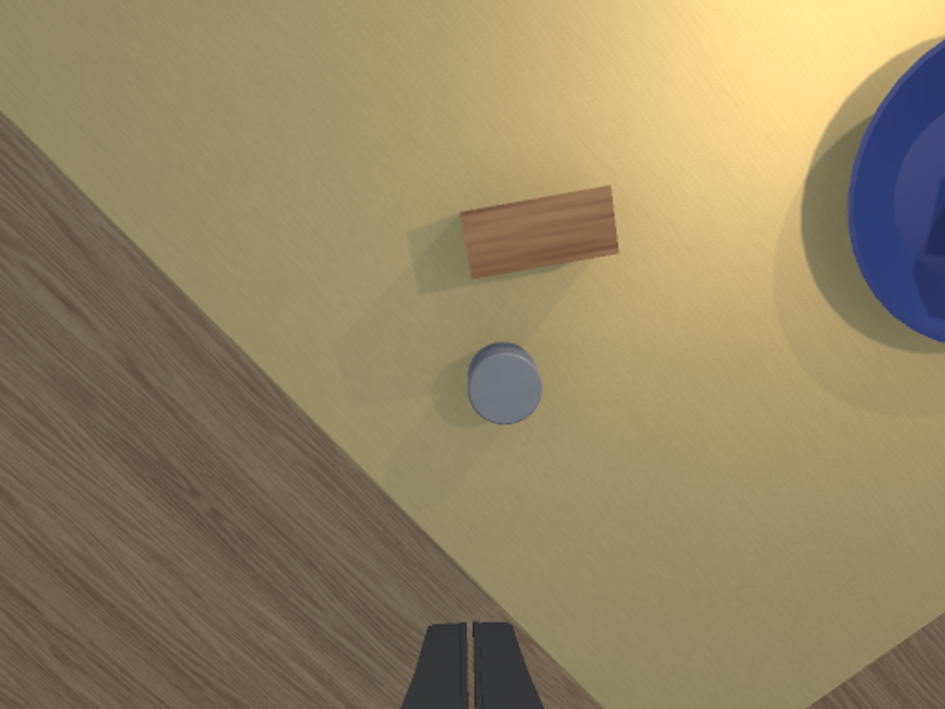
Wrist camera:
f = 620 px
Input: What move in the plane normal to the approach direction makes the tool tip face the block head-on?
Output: Right 3.8 cm; up 1.7 cm.
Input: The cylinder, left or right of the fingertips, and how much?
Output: Right 2.2 cm.
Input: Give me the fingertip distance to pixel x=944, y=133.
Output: 36.1 cm.
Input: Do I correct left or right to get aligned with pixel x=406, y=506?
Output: Left.
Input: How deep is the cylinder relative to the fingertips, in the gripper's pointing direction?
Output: 20.2 cm.
